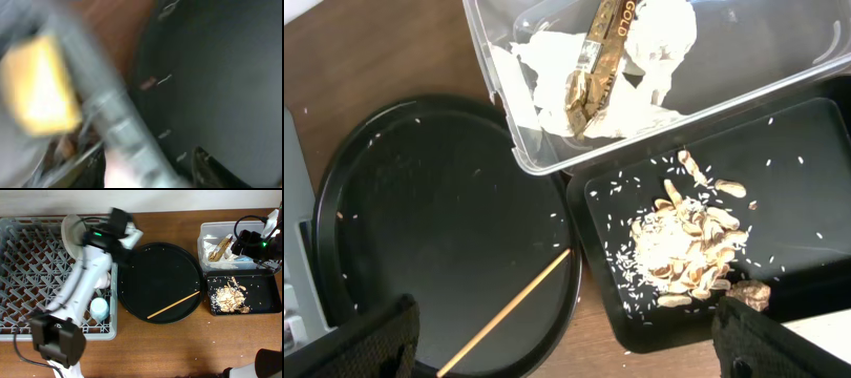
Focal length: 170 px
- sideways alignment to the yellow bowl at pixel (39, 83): left by 4.3 inches
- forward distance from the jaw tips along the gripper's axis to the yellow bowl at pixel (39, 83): 3.3 inches
